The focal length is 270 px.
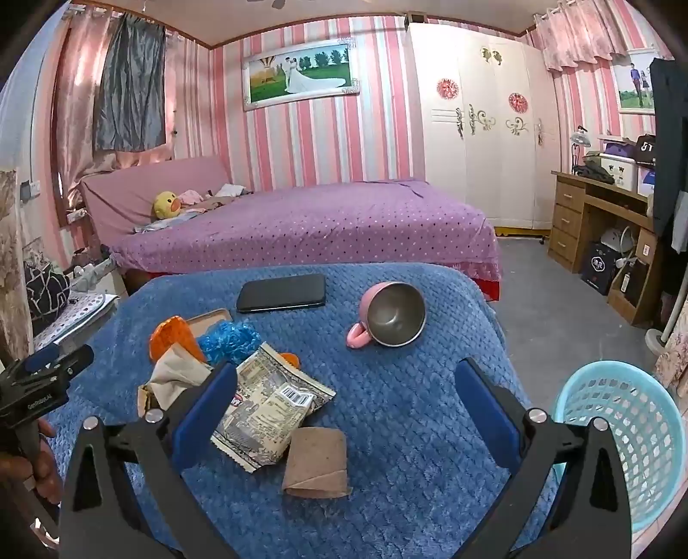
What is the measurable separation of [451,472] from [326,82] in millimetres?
3152

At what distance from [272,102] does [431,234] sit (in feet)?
8.493

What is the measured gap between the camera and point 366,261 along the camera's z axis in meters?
1.059

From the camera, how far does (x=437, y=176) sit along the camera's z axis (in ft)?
6.923

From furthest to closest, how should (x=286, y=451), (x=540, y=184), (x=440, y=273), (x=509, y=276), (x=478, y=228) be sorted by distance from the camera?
(x=540, y=184)
(x=509, y=276)
(x=478, y=228)
(x=440, y=273)
(x=286, y=451)

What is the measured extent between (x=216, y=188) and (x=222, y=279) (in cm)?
253.9

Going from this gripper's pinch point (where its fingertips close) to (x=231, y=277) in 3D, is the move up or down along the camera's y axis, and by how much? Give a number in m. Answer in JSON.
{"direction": "up", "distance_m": 0.046}

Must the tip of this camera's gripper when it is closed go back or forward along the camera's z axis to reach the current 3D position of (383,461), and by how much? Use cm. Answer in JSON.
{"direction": "forward", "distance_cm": 5.5}

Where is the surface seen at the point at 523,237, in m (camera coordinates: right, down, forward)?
(1.789, -0.456, 2.201)

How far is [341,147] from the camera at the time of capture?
2.621 metres

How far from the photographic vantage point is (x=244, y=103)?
2405 millimetres

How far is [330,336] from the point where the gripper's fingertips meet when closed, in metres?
0.224

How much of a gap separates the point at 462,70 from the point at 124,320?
9.134ft

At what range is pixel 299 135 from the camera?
2.586m

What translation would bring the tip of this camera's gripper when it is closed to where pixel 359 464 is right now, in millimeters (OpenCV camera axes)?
(11, 116, 54)

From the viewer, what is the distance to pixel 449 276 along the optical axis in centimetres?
45.6

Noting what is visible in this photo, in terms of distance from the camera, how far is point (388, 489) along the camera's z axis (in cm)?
16.0

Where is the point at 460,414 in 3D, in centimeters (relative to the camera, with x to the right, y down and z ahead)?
(11.0, 12.6, 21.3)

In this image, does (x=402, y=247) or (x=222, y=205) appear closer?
(x=402, y=247)

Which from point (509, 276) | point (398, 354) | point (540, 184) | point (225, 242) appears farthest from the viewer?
point (540, 184)

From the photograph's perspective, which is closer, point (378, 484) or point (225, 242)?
point (378, 484)

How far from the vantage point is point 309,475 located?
0.152 meters

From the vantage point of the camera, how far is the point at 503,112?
1.753 meters

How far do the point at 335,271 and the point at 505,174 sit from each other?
92.85 inches

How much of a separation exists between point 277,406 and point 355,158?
9.365ft

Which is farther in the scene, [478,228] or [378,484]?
[478,228]

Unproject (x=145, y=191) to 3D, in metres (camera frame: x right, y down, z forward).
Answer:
(-1.549, -0.704, 1.527)
